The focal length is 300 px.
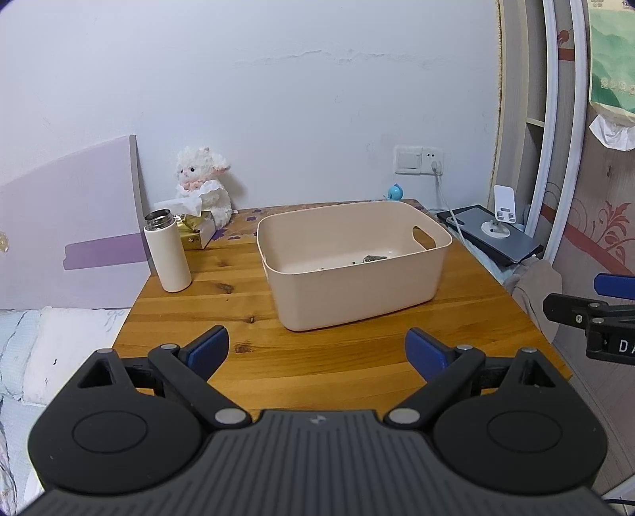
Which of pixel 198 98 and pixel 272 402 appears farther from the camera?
pixel 198 98

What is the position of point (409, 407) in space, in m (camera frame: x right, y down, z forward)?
(0.022, 0.036, 0.063)

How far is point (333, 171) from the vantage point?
0.850m

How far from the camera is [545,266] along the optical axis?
0.648 m

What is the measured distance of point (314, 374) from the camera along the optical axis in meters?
0.368

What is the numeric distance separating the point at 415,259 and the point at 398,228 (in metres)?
0.196

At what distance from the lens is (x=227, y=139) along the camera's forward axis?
76.0 centimetres

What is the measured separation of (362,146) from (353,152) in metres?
0.033

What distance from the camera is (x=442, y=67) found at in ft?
2.299

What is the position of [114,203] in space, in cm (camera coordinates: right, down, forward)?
(-59.7, -16.1, 71.3)

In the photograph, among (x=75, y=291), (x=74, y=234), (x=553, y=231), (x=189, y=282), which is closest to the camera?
(x=189, y=282)

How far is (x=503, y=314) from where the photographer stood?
43.9 cm

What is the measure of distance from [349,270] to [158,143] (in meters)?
0.708

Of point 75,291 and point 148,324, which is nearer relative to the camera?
point 148,324

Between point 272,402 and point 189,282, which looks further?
point 189,282

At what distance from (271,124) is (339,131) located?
19.2 cm

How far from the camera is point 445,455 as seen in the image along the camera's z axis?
44 mm

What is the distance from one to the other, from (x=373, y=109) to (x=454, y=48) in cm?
35.1

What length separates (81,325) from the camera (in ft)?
2.448

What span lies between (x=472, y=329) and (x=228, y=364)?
0.374 meters

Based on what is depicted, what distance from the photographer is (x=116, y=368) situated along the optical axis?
0.073 m

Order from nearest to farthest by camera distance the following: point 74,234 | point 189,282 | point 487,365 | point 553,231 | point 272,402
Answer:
point 487,365
point 272,402
point 189,282
point 553,231
point 74,234

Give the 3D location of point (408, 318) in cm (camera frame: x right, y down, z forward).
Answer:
(14.5, 9.6, 45.1)
